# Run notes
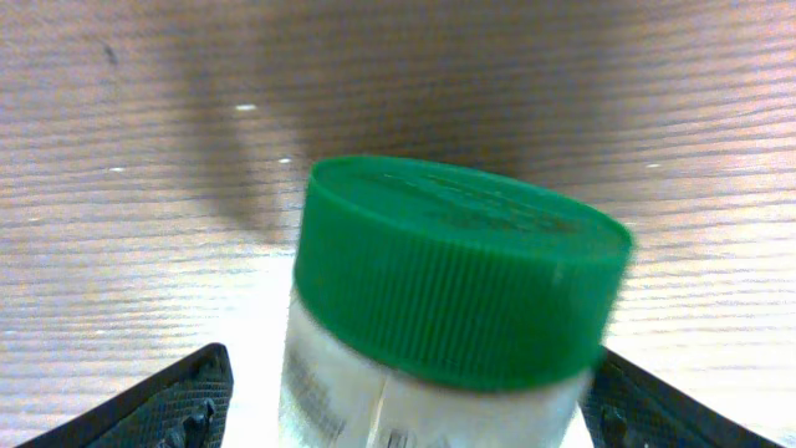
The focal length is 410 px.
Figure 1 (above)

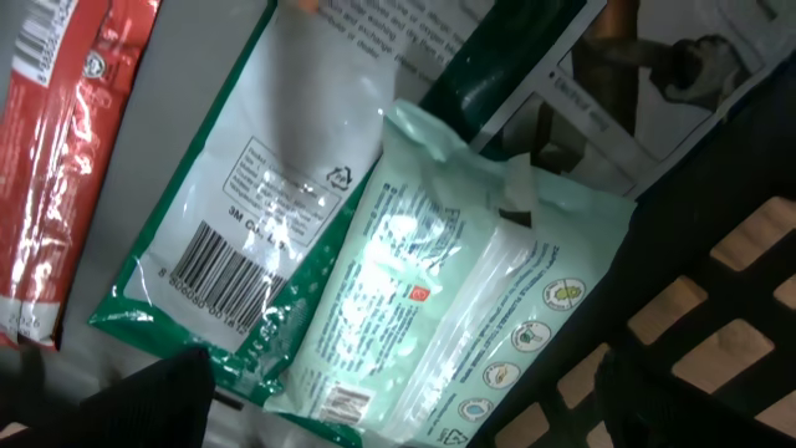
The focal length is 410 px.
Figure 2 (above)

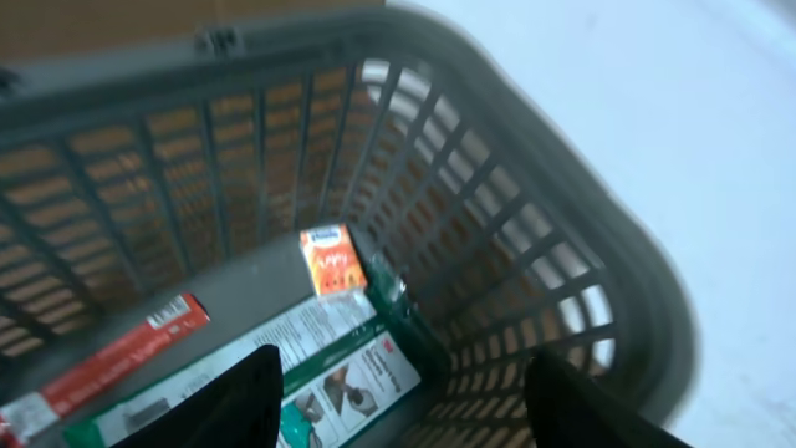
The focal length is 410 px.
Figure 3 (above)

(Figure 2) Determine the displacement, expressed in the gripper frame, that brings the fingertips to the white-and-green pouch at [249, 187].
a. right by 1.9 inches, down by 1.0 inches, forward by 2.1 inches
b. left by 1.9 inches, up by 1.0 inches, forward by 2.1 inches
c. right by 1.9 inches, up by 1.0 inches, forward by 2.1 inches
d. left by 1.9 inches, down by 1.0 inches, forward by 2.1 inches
b
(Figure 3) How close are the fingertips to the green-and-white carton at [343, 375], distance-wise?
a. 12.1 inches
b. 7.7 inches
a
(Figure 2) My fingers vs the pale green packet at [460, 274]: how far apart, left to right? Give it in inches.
Right by 0.7 inches.
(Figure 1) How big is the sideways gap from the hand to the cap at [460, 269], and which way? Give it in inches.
Right by 0.4 inches.
